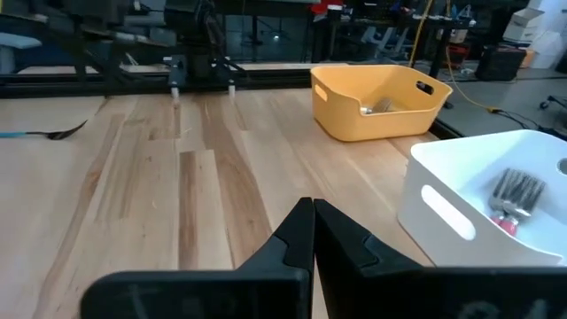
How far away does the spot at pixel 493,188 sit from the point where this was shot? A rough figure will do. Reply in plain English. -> The spot at pixel 493,188 lies at roughly 34 centimetres from the camera.
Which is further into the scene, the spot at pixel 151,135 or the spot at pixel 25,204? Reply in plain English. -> Depth comparison of the spot at pixel 151,135 and the spot at pixel 25,204: the farther is the spot at pixel 151,135.
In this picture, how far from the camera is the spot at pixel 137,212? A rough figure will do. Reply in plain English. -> The spot at pixel 137,212 sits 29 centimetres from the camera.
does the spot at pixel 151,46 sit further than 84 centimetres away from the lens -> No.
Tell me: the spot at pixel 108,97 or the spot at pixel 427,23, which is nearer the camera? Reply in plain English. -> Comparing how far the spot at pixel 108,97 and the spot at pixel 427,23 are from the camera, the nearer is the spot at pixel 108,97.
